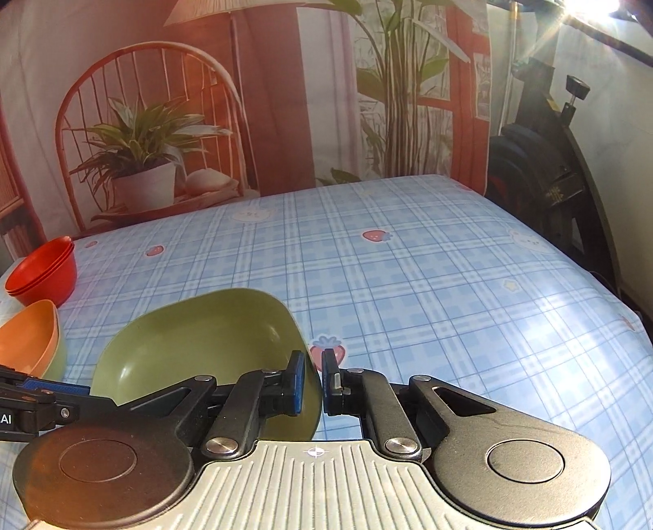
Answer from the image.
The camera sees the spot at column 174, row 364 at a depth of 7 inches.
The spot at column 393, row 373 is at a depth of 7 inches.
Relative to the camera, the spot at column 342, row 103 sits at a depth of 19 inches.
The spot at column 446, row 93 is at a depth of 18 inches.
